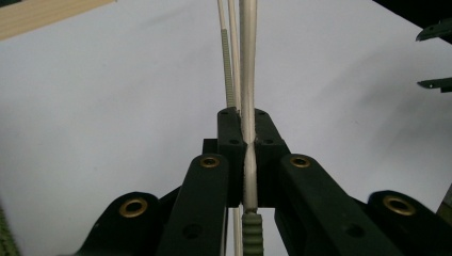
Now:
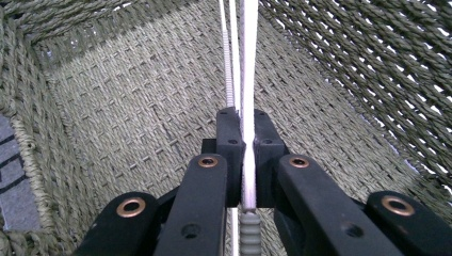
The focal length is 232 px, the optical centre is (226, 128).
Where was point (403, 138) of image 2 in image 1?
out of view
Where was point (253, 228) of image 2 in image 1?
moved
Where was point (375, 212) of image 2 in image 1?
on the gripper
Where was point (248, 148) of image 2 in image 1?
moved
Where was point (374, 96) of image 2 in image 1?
out of view
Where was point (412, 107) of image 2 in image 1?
out of view
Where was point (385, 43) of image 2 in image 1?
out of view
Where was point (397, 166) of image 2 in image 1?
out of view
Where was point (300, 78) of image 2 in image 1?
out of view
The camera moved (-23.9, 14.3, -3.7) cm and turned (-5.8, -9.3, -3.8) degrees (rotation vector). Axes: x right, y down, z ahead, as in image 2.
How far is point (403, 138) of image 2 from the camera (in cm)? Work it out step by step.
In image 1: out of view, so can't triangulate
Estimated depth ~ 20.2 cm
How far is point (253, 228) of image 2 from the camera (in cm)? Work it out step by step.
In image 1: it moved, so can't triangulate
Estimated depth ~ 7.7 cm
